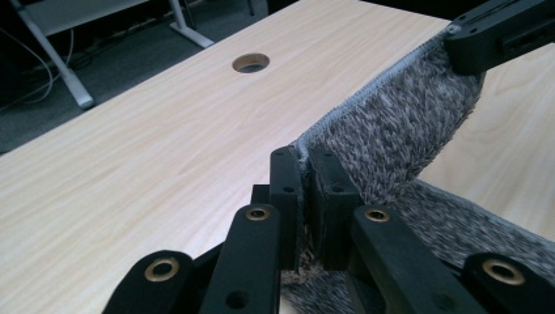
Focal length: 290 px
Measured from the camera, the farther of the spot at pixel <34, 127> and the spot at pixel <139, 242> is the spot at pixel <34, 127>.
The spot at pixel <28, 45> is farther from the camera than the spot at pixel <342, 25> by 45.2 in.
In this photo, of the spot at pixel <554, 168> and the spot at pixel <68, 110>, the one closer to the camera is the spot at pixel <554, 168>.
